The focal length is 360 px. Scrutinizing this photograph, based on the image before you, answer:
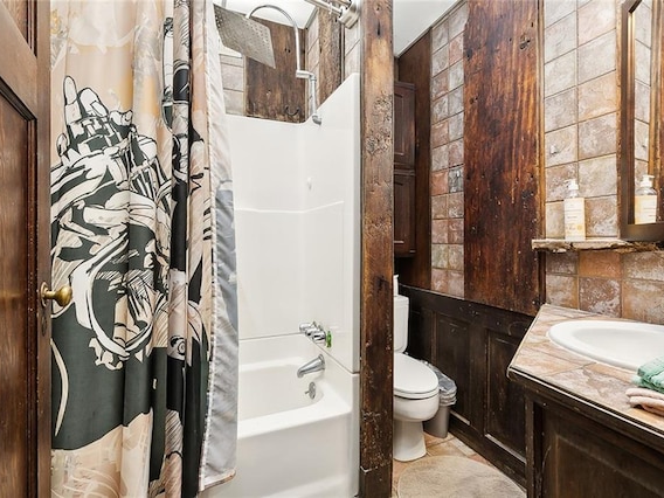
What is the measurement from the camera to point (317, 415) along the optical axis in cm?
153

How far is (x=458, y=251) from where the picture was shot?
227 centimetres

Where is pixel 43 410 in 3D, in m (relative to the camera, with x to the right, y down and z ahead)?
(-0.57, 0.32, 0.71)

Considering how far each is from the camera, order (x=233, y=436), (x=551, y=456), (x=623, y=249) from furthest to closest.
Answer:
(x=623, y=249), (x=233, y=436), (x=551, y=456)

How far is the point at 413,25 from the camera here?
2.52 metres

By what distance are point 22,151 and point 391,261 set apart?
127 cm

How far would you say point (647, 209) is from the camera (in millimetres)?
1232

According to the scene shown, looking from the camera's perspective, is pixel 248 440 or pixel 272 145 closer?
pixel 248 440

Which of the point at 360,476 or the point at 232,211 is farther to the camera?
the point at 360,476

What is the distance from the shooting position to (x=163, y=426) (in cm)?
97

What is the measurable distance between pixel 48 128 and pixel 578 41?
1935 mm

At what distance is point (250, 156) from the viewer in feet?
7.28

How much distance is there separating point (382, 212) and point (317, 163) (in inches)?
25.4

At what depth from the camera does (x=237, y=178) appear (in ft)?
7.18

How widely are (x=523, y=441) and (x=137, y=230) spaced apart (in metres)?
1.94

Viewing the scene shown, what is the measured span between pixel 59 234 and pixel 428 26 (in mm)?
2614

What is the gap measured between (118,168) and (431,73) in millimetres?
2288

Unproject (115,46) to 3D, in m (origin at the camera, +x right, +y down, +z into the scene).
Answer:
(-0.55, -0.52, 0.92)

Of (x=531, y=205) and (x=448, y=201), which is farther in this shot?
(x=448, y=201)

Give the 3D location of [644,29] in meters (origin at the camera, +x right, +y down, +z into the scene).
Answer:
(1.09, -0.76, 1.23)

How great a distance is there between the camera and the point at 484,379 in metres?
2.02

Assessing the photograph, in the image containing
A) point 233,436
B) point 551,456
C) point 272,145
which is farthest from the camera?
point 272,145

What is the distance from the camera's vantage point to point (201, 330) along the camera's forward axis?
1.03 m
